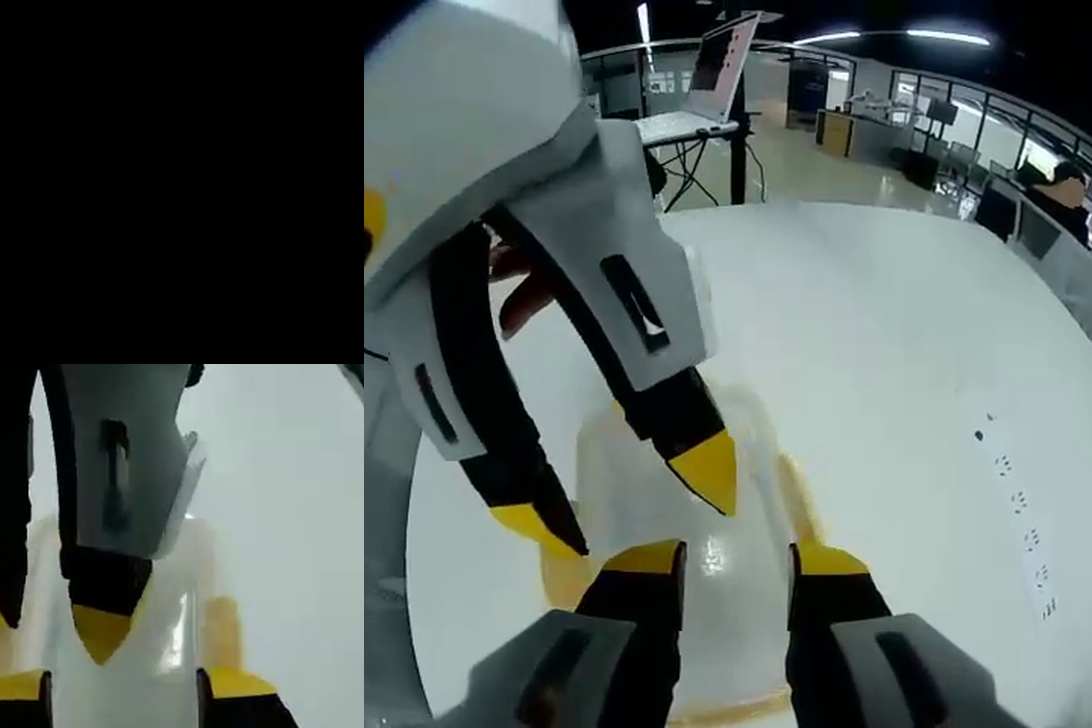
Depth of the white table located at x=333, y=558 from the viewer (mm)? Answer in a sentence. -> It's 243 mm away.
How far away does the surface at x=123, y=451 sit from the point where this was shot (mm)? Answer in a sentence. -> It's about 65 mm away.
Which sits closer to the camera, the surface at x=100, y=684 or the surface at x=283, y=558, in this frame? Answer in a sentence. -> Pretty sure it's the surface at x=100, y=684.
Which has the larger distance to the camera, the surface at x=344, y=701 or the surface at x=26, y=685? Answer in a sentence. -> The surface at x=344, y=701 is further.
